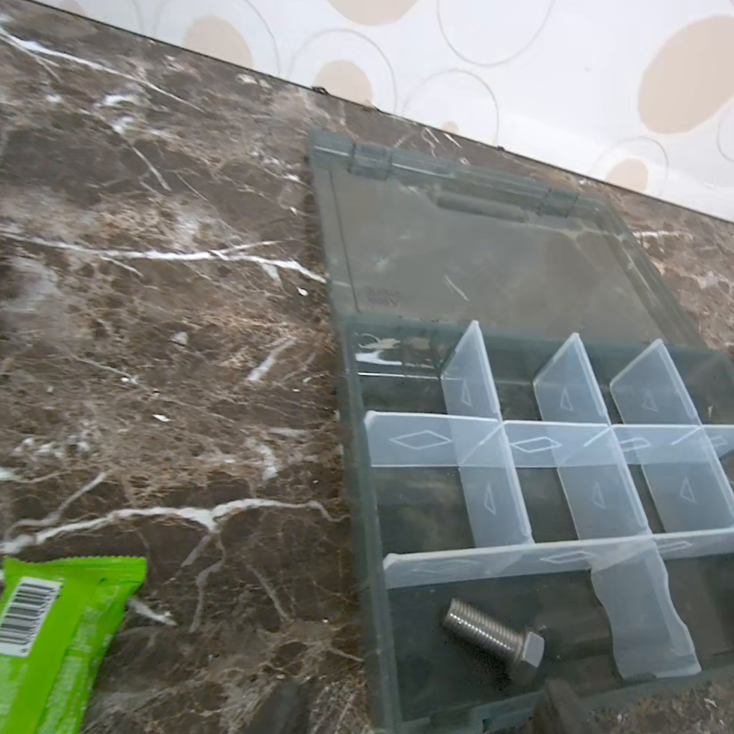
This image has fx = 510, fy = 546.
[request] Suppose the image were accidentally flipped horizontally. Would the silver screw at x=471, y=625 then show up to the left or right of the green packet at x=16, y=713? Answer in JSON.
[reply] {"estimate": "left"}
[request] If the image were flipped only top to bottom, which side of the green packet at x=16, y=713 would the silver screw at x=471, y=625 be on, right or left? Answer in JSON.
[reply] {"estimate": "right"}
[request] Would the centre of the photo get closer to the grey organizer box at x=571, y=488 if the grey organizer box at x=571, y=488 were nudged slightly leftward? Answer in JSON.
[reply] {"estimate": "yes"}
